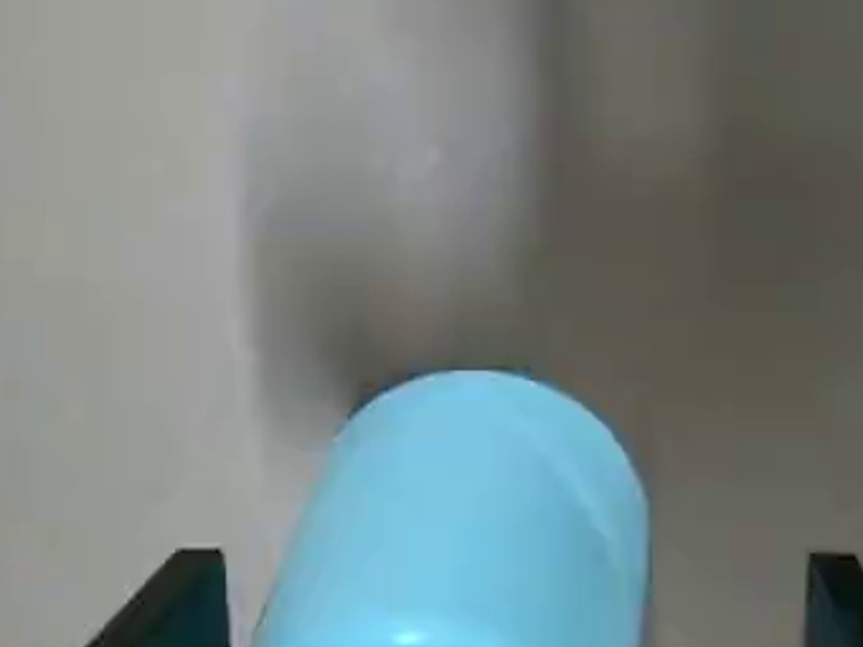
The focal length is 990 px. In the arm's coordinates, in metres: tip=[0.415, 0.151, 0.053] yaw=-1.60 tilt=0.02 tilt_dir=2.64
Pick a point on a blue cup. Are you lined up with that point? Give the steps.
Blue cup: at (440, 627)
Going straight down, the gripper lands at: (523, 571)
Offset right in the image: about -0.008 m
Offset up in the image: about 0.007 m (measured parallel to the ground, though from here the point appears below the landing spot)
Image right, in the arm's axes = (cos(yaw), sin(yaw)) = (cos(-1.60), sin(-1.60)) = (-0.029, -1.000)
Image up, in the arm's axes = (-sin(yaw), cos(yaw)) = (1.000, -0.029)
Move = offset right * image right + offset up * image up = -0.008 * (-0.029, -1.000) + 0.007 * (1.000, -0.029) = (0.007, 0.008) m
Target = tip + move = (0.415, 0.151) + (0.007, 0.008) = (0.422, 0.159) m
Length of the move = sqrt(0.007^2 + 0.008^2) = 0.011 m
Lined up (within 0.02 m)? 0.011 < 0.02, so yes
